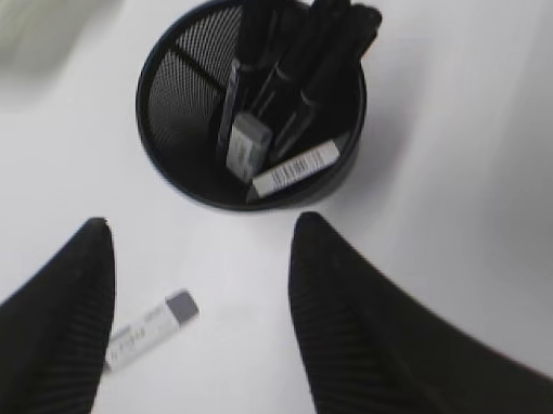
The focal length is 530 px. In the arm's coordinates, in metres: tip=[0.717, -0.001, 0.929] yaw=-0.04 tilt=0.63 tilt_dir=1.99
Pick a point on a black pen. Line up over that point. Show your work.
Black pen: at (363, 20)
Spot straight below the gripper: (293, 233)
Gap right in the picture ~ 0.038 m
Gap up in the picture ~ 0.061 m
Picture right, in the arm's axes = (cos(yaw), sin(yaw)) = (cos(-0.04), sin(-0.04)) = (0.999, -0.040)
Picture up, in the arm's axes = (-sin(yaw), cos(yaw)) = (0.040, 0.999)
Move = gap right * picture right + gap up * picture up = 0.038 * (0.999, -0.040) + 0.061 * (0.040, 0.999) = (0.040, 0.059) m
Target = tip + move = (0.717, -0.001) + (0.040, 0.059) = (0.757, 0.058) m
Distance to move = sqrt(0.040**2 + 0.059**2) = 0.071 m
Lined up before moving (within 0.02 m)? 0.071 >= 0.02, so no
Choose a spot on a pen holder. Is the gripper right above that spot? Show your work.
Pen holder: at (182, 83)
Spot straight below the gripper: (293, 233)
Gap right in the picture ~ -0.032 m
Gap up in the picture ~ 0.062 m
Picture right, in the arm's axes = (cos(yaw), sin(yaw)) = (cos(-0.04), sin(-0.04)) = (0.999, -0.040)
Picture up, in the arm's axes = (-sin(yaw), cos(yaw)) = (0.040, 0.999)
Move = gap right * picture right + gap up * picture up = -0.032 * (0.999, -0.040) + 0.062 * (0.040, 0.999) = (-0.029, 0.063) m
Target = tip + move = (0.717, -0.001) + (-0.029, 0.063) = (0.688, 0.062) m
Distance to move = sqrt((-0.029)**2 + 0.063**2) = 0.069 m
Lined up (within 0.02 m)? 0.069 >= 0.02, so no
